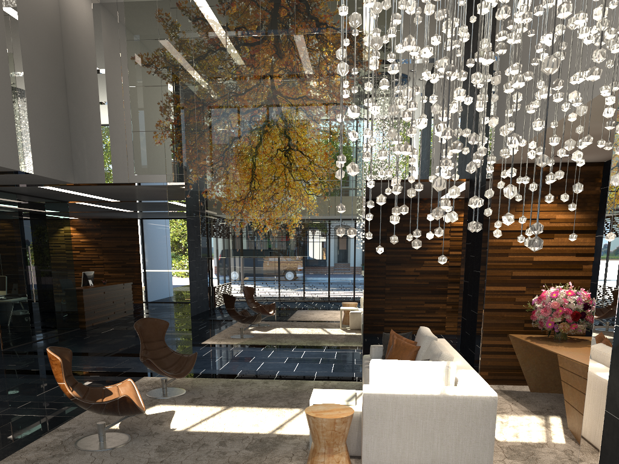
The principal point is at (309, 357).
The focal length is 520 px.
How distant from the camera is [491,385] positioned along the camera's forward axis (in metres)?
6.91

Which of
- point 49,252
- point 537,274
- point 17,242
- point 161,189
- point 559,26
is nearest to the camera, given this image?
point 559,26

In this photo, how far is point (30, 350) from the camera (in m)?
9.39

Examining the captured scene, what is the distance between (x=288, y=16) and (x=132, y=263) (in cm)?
1219

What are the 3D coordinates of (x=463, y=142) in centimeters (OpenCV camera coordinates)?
(225, -314, 763)

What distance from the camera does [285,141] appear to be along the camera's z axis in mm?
6982

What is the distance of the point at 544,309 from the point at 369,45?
456 cm

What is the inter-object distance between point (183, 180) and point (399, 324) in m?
5.67

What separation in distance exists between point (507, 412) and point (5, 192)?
912 cm

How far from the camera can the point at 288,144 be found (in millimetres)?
6984

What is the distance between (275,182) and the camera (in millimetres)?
7099

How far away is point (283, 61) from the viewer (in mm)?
6787

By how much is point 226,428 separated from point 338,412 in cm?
161

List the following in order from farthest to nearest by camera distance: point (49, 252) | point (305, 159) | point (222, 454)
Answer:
point (49, 252) → point (305, 159) → point (222, 454)

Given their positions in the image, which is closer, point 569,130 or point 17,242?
point 569,130

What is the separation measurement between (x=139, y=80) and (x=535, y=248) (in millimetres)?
7084

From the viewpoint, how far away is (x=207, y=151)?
710cm

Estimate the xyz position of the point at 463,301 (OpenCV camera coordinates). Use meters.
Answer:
(2.37, -0.85, 8.03)

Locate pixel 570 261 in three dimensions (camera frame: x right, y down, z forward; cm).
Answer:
(327, -120, 652)

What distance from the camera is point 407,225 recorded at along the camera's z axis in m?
10.7

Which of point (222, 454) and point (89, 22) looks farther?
point (89, 22)

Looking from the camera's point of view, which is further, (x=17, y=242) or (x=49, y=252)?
(x=49, y=252)

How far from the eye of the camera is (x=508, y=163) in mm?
6351
